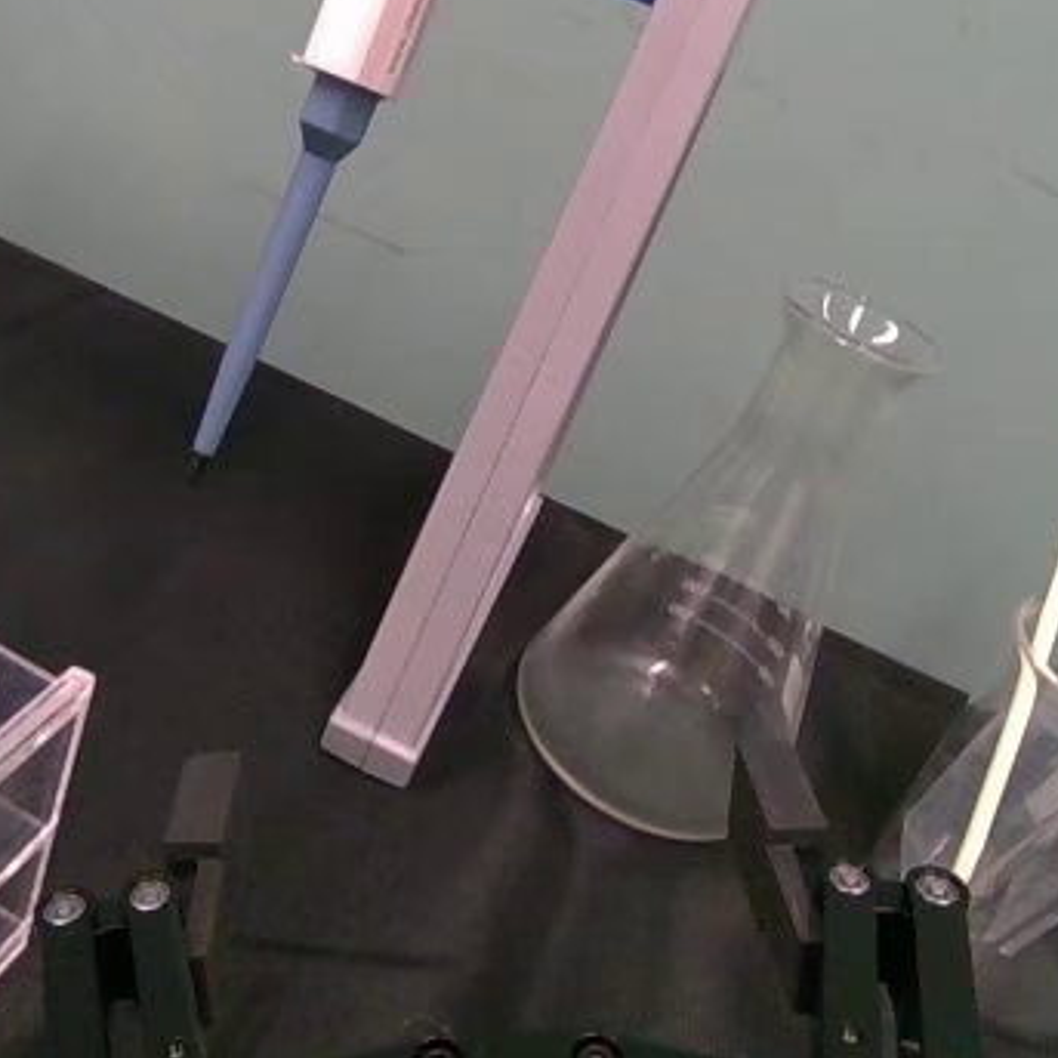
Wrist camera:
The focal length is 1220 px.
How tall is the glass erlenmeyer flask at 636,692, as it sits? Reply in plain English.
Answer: I'd say 146 mm.
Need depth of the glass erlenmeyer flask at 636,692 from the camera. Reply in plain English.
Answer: That's 324 mm.
